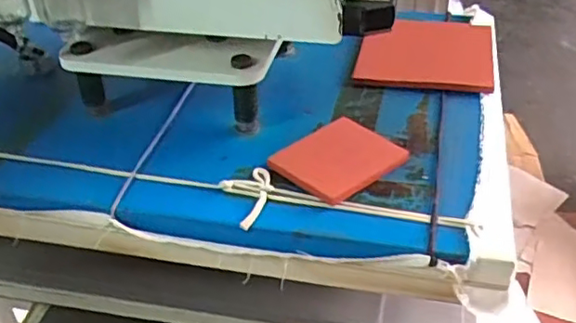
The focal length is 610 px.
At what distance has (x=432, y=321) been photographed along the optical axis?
1.709 ft

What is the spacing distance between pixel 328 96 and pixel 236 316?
226 millimetres

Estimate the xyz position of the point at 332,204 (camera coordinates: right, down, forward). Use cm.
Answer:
(3.4, 3.3, 46.9)

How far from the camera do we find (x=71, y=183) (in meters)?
0.51

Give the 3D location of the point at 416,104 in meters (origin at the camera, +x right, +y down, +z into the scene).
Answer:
(0.123, -0.054, 0.582)

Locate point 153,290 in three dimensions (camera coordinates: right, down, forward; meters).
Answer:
(-0.125, 0.120, 0.571)

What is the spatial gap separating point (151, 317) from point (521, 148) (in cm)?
171.7

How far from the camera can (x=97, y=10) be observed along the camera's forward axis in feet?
1.67

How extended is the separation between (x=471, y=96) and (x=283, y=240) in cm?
24.8

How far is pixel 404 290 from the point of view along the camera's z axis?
1.500 feet

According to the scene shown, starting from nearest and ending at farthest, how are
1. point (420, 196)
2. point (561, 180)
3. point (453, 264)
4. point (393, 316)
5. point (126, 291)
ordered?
point (453, 264)
point (420, 196)
point (393, 316)
point (126, 291)
point (561, 180)

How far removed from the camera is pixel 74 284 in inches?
23.26

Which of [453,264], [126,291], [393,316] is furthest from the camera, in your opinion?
[126,291]

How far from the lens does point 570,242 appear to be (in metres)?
1.76

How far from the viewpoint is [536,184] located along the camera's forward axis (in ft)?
6.31

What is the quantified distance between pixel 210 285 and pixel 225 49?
0.699 ft

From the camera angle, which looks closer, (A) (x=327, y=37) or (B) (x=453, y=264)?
(B) (x=453, y=264)

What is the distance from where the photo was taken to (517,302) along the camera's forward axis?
62.92 inches

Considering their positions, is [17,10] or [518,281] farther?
[518,281]

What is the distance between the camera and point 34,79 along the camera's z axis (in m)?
0.65

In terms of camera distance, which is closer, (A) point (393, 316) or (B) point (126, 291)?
(A) point (393, 316)

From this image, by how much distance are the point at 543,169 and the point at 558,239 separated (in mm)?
298

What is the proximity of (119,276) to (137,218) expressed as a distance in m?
0.13
